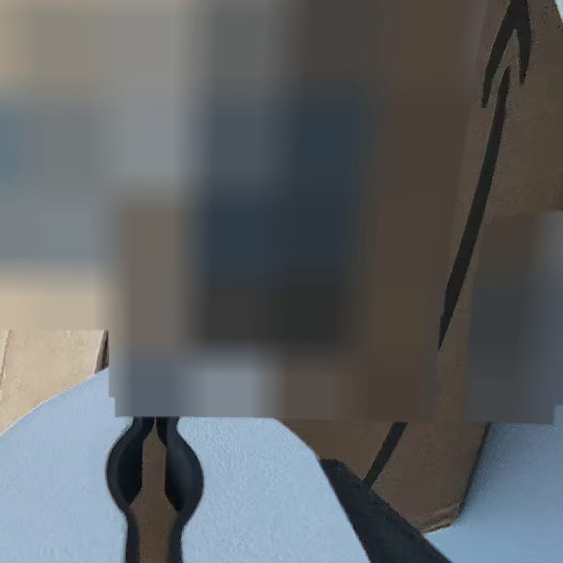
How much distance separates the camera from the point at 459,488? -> Somewhere near 16.6 inches.
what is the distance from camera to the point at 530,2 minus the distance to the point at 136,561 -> The point at 530,2 sits 9.7 inches further back.
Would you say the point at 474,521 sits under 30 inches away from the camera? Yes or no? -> Yes
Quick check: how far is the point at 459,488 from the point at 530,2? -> I'd say 11.5 inches.
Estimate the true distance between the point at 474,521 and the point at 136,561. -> Straight line: 16.9 inches.
